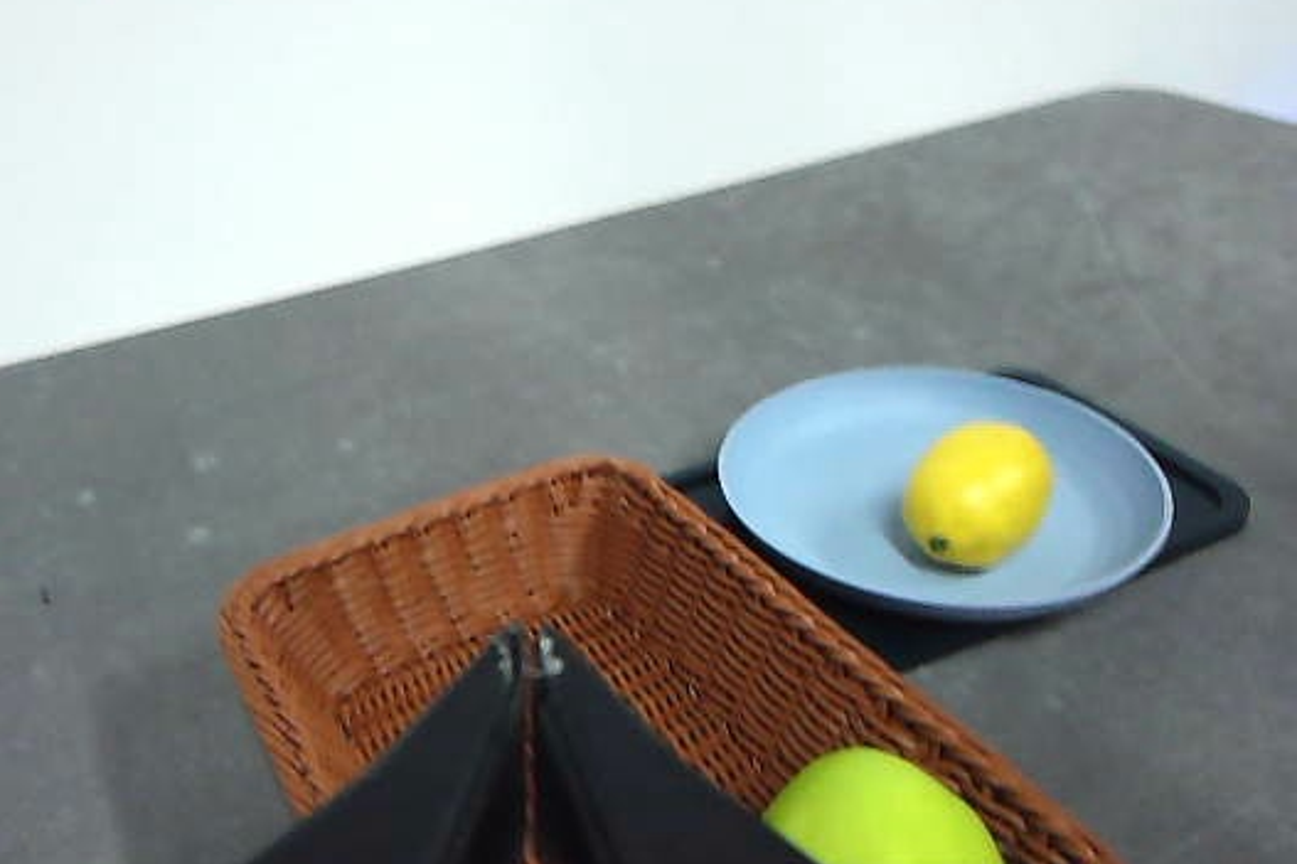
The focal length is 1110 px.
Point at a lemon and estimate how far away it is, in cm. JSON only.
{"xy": [978, 498], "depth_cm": 48.1}
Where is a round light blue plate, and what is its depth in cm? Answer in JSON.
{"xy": [818, 461], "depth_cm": 57.6}
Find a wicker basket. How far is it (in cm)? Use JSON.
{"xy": [348, 633], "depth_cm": 46.6}
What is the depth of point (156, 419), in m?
0.686
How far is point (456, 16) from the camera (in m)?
0.772
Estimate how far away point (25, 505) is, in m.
0.619
